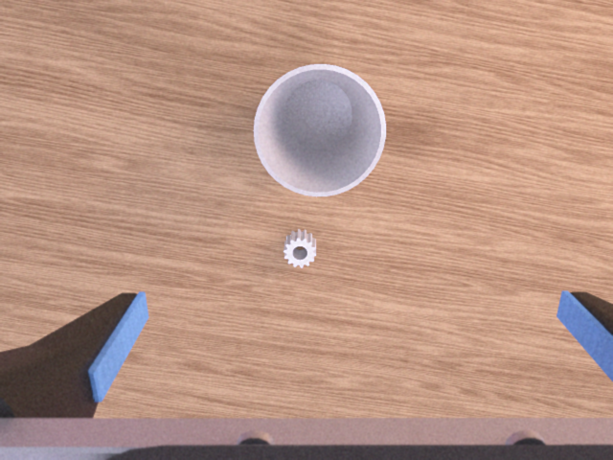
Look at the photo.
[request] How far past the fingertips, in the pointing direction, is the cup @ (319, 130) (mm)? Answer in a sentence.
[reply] Projected onto the approach axis, the distance from the fingertips to the cup @ (319, 130) comes to 282 millimeters.
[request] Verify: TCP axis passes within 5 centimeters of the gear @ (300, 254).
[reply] No
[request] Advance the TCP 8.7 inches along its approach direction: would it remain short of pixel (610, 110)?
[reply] Yes
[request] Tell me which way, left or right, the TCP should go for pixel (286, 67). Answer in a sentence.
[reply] Relative to the gripper, pixel (286, 67) is on the left.
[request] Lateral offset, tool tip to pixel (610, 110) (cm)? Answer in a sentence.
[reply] Measured sideways from the fingers, the position of pixel (610, 110) is 22.2 centimeters right.
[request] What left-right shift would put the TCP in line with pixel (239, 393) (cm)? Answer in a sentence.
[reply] For the fingers to line up with pixel (239, 393), the hand should shift 7.8 centimeters left.
